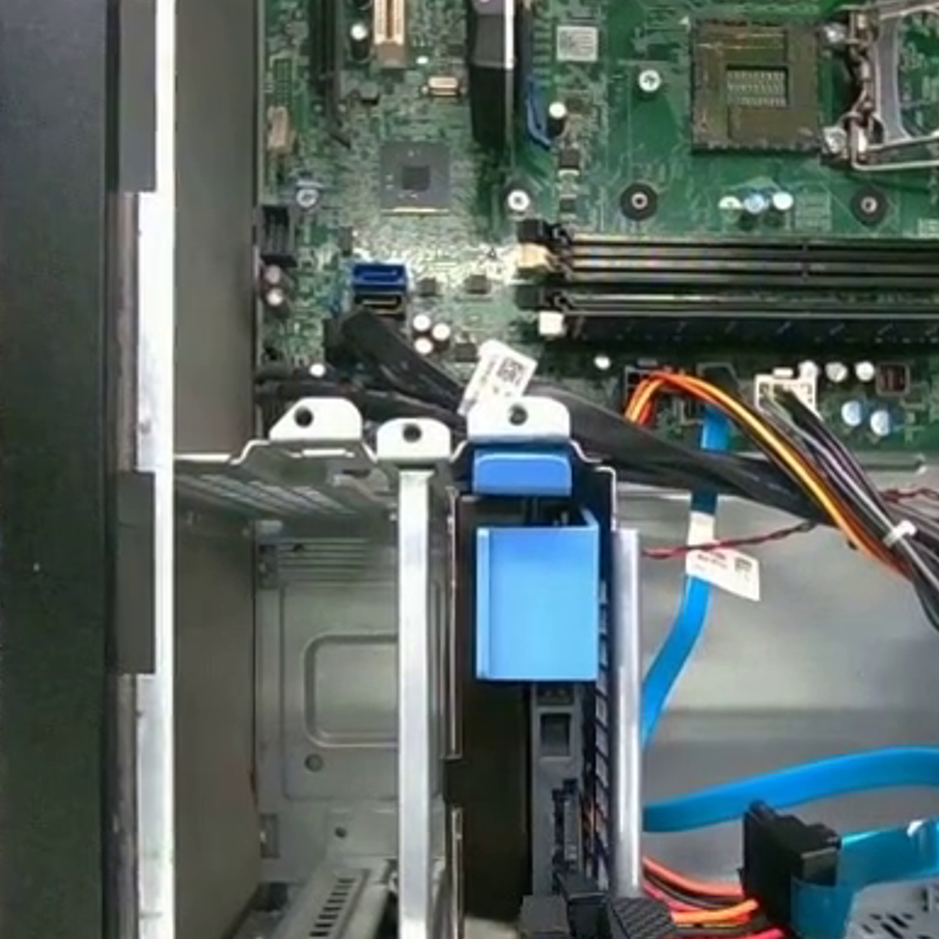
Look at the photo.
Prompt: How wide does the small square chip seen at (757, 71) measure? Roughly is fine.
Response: 4 centimeters

